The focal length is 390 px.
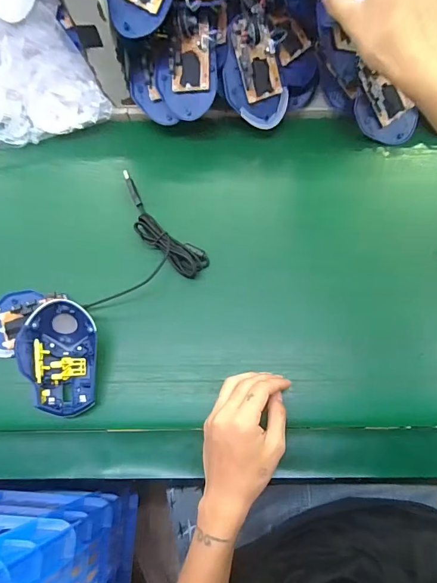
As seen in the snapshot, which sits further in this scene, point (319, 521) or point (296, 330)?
point (296, 330)

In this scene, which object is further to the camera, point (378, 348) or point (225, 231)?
point (225, 231)

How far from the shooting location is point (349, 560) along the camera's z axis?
0.35m

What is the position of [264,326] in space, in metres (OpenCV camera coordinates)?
(0.073, 0.057, 0.587)

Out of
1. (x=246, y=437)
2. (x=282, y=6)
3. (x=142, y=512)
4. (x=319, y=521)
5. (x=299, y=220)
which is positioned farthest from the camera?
(x=142, y=512)

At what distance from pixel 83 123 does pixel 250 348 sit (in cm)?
36.8

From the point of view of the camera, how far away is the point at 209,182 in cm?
58.2

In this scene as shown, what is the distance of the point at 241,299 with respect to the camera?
0.59m

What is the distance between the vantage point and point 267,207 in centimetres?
58.0

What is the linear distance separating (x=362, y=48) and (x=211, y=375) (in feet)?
1.12

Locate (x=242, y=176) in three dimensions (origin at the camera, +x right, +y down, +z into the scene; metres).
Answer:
(0.039, -0.158, 0.579)

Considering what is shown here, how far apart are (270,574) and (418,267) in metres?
0.40

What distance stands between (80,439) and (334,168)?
1.536 ft

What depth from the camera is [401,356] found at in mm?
485

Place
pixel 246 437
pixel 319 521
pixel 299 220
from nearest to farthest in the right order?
pixel 246 437
pixel 319 521
pixel 299 220

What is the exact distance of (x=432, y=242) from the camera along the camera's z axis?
0.47 m

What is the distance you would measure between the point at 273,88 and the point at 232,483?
0.45 meters

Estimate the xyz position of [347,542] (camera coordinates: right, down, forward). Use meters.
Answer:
(0.140, 0.273, 0.378)

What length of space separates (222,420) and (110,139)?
1.311 feet

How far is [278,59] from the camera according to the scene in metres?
0.50

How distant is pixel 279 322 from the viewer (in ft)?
1.91

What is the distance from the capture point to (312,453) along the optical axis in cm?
39.7

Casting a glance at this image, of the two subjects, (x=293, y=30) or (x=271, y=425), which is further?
(x=293, y=30)
